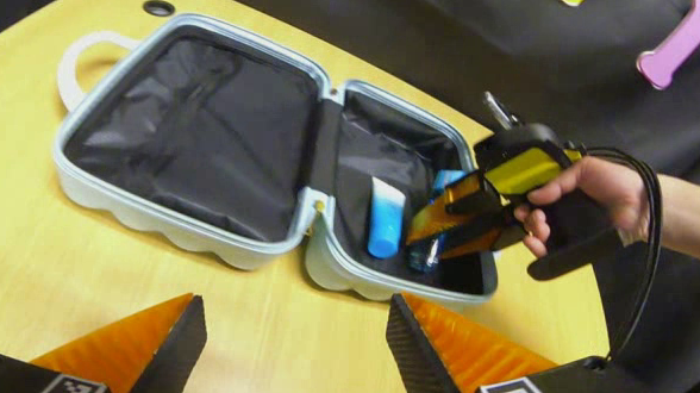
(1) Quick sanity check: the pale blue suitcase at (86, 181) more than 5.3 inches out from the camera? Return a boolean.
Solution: true
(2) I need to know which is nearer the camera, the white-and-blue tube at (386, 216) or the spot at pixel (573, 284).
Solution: the white-and-blue tube at (386, 216)
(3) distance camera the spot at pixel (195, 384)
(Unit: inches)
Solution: 10 inches
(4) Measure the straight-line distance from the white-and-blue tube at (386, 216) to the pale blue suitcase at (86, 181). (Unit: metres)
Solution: 0.32 metres
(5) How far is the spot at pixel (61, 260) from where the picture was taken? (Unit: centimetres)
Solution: 23 centimetres
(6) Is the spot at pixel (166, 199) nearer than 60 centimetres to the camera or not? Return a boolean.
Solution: true
